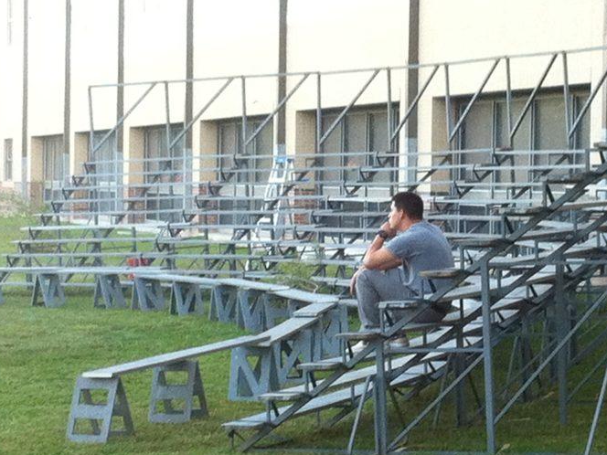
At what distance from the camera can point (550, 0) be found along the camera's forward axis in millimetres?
23079

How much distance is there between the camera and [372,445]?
37.0 feet

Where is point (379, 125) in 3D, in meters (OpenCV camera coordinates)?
(1.34, -1.79, 28.61)

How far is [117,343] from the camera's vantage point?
1837 cm

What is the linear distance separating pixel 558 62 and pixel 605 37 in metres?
1.23

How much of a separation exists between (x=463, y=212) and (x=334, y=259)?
1.80 m

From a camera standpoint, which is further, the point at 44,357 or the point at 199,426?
the point at 44,357

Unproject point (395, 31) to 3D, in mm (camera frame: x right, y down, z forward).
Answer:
(1544, -3291, 27445)

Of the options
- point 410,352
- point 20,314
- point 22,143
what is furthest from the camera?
point 22,143

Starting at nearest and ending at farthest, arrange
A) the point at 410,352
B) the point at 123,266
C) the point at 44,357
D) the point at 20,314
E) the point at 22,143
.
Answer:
1. the point at 410,352
2. the point at 44,357
3. the point at 20,314
4. the point at 123,266
5. the point at 22,143

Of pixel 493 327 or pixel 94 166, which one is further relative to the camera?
pixel 94 166

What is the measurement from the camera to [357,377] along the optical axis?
38.9ft

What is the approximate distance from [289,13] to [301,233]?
827cm

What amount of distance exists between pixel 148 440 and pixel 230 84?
73.8ft

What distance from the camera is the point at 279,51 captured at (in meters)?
31.9

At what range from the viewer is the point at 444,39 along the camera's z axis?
85.3ft

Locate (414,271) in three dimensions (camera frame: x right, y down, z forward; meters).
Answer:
(0.83, 0.33, 12.13)

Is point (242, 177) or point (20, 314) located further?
point (242, 177)

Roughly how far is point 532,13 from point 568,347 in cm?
1054

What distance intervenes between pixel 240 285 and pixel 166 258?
7619 millimetres

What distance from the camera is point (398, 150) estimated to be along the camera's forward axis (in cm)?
2602

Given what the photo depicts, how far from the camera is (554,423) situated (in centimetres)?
1201

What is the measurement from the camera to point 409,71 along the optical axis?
2674 centimetres
